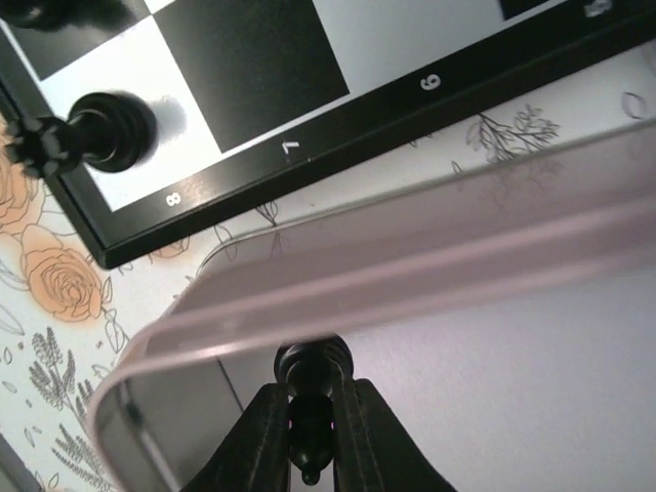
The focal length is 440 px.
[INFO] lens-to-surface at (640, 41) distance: 8.5 centimeters
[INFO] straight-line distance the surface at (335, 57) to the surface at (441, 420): 10.9 centimeters
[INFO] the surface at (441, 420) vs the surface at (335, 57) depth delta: 4.6 centimeters
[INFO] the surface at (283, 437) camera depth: 7.8 centimeters
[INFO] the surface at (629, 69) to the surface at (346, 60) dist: 6.4 centimeters
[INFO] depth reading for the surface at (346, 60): 9.0 centimeters
